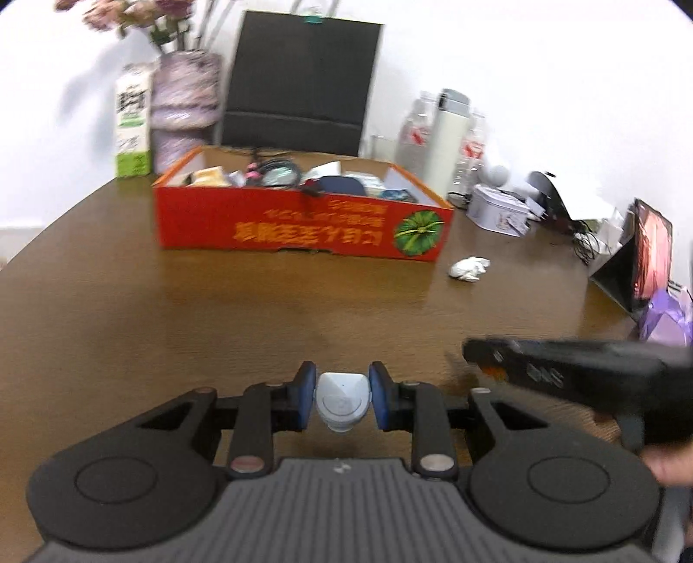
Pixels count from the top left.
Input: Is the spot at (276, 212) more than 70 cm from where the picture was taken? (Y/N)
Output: N
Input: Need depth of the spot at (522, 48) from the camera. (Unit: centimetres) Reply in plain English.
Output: Around 52.5 cm.
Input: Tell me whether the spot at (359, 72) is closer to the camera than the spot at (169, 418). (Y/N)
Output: N
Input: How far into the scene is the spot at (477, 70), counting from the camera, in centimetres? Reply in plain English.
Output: 56.4 cm from the camera.
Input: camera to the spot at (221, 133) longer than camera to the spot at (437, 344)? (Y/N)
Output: Y
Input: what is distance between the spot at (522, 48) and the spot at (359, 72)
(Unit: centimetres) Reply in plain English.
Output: Close to 45.2 cm.
